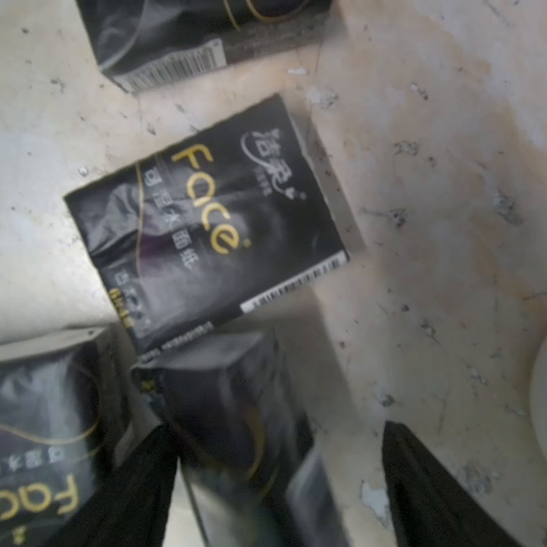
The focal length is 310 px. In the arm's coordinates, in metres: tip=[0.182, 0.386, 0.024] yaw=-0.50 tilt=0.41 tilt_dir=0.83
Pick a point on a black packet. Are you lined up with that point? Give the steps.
Black packet: at (208, 230)
Where the gripper would land: (269, 443)
Gap right in the image ≈ -0.017 m
Gap up in the image ≈ 0.060 m
Image right, in the arm's axes = (cos(yaw), sin(yaw)) = (cos(-0.50), sin(-0.50)) = (0.878, -0.479)
Image up, in the arm's axes = (-sin(yaw), cos(yaw)) = (0.479, 0.878)
Move = gap right × image right + gap up × image up = -0.017 × (0.878, -0.479) + 0.060 × (0.479, 0.878) = (0.014, 0.061) m
Goal = tip + move = (0.182, 0.386) + (0.014, 0.061) = (0.196, 0.447) m
Distance to move = √(0.014² + 0.061²) = 0.063 m
Lined up (within 0.02 m)? 0.063 ≥ 0.02, so no
